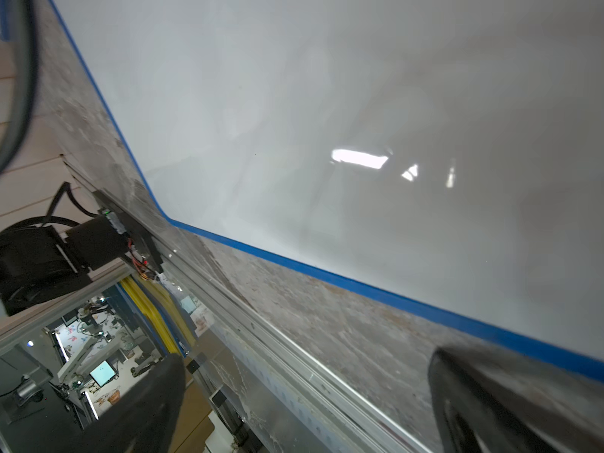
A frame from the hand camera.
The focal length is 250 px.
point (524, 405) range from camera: 8.1 centimetres
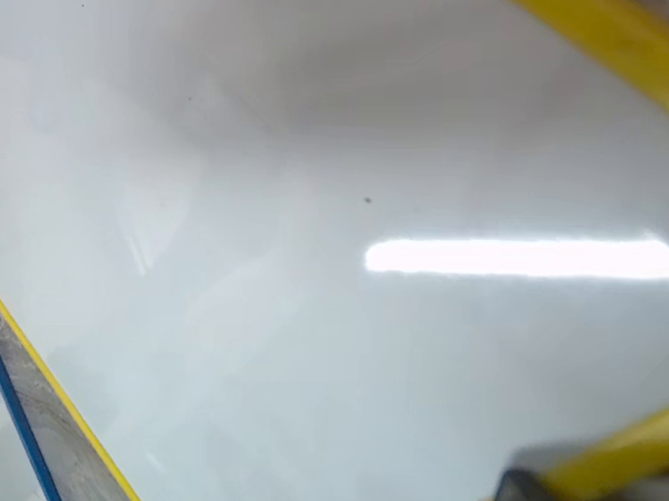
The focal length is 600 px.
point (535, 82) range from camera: 8.3 centimetres
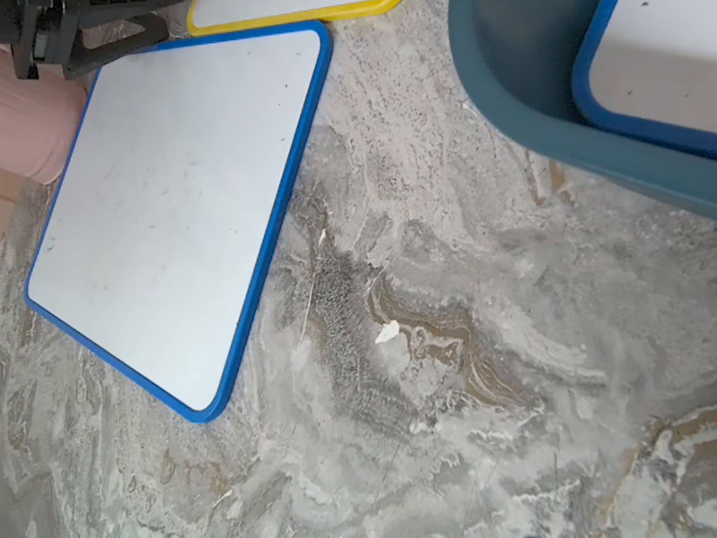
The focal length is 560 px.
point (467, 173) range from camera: 22.7 centimetres
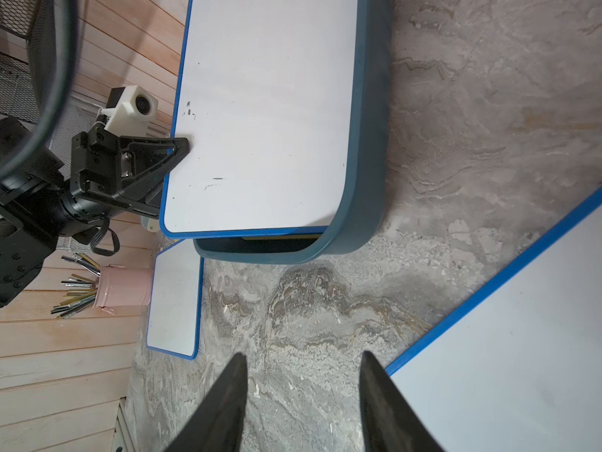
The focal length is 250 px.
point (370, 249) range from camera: 21.5 centimetres
